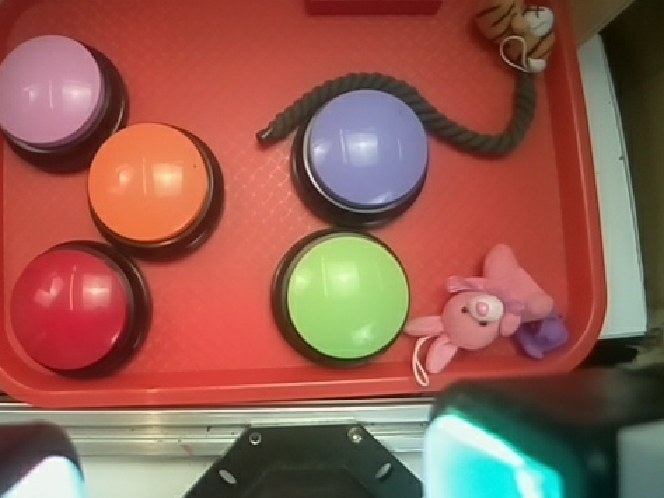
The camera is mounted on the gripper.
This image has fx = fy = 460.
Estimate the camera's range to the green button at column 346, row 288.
0.269 m.
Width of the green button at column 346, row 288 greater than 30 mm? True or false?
True.
